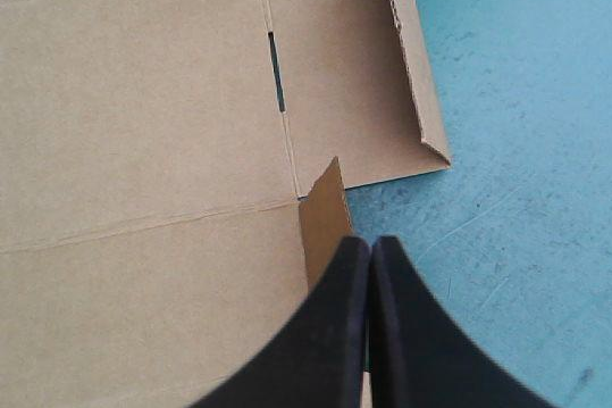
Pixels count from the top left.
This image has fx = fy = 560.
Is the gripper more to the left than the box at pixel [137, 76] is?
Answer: Nope.
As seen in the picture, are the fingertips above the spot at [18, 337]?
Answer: Yep.
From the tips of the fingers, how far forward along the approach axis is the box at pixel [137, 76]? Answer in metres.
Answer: 0.277 m.
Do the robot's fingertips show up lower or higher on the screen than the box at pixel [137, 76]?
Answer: Lower.
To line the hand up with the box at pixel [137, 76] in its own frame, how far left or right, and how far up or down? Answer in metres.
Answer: Left 0.158 m, down 0.032 m.
